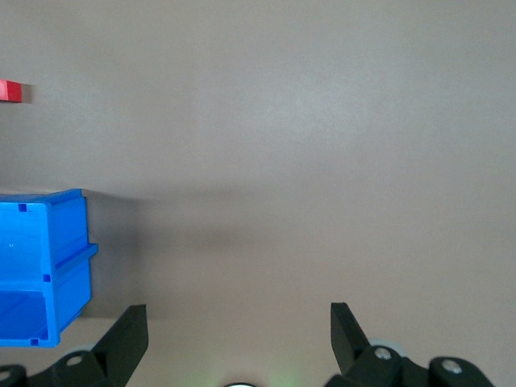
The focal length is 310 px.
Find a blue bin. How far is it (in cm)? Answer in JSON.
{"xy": [47, 251], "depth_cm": 48.7}
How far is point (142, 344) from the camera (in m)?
0.143
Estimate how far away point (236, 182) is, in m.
0.626
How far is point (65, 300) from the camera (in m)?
0.553
